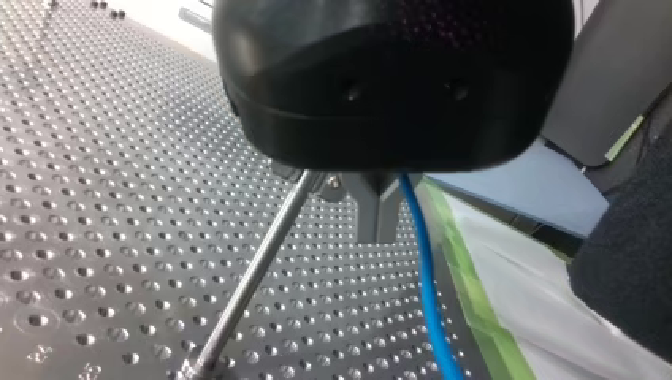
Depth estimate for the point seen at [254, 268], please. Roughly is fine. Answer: Roughly 20 cm from the viewpoint.
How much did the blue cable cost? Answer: The price of the cable cannot be determined from the photo.
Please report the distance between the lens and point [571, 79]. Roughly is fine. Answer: Maybe 136 cm.
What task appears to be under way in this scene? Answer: No specific task is evident, although the setting resembles a workbench with equipment set up on a perforated metal surface.
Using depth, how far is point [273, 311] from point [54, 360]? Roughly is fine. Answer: Around 12 cm, point to point.
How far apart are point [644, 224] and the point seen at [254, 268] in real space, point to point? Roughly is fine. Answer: Roughly 72 cm.
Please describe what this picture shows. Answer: A glossy black device fills the top of the view above a metal surface covered in a grid of holes, with a slim metal rod, a grey bracket-like part, a blue cable and strips of green tape along a white covering also visible.
